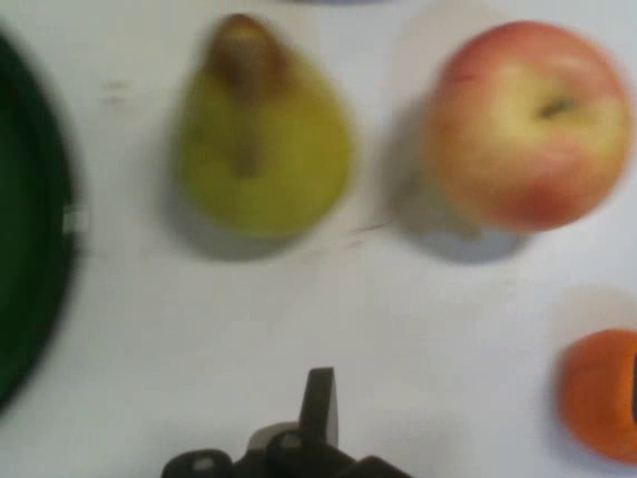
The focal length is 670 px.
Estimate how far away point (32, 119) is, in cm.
26.4
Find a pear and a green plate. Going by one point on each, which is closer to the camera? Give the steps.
Pear: at (265, 147), depth ≈ 23.1 cm
Green plate: at (38, 240), depth ≈ 27.7 cm
Depths: 23.1 < 27.7
Closer: pear
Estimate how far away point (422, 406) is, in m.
0.299
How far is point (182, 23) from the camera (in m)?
0.307
